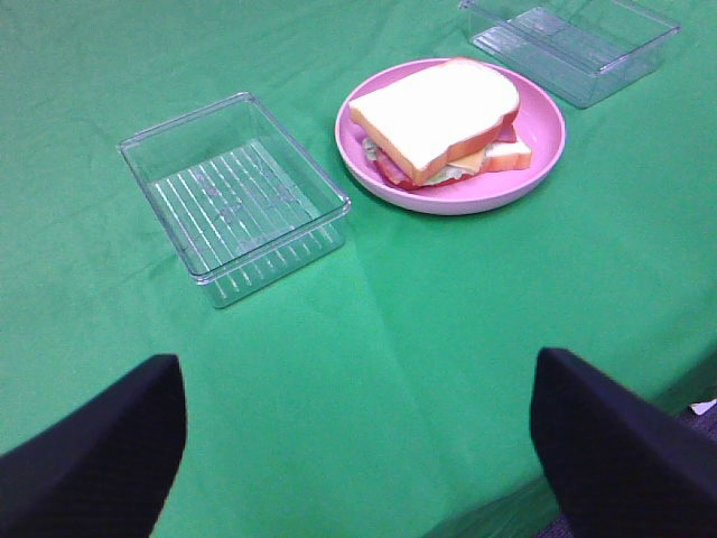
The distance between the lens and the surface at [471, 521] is 33.1cm.
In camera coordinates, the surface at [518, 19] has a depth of 68.1cm.
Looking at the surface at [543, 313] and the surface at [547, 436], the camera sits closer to the surface at [547, 436].
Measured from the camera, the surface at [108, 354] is 41.1cm away.
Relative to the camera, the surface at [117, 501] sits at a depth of 9.0cm.
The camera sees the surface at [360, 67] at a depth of 63.6cm.
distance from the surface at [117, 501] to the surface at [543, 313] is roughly 36.9cm
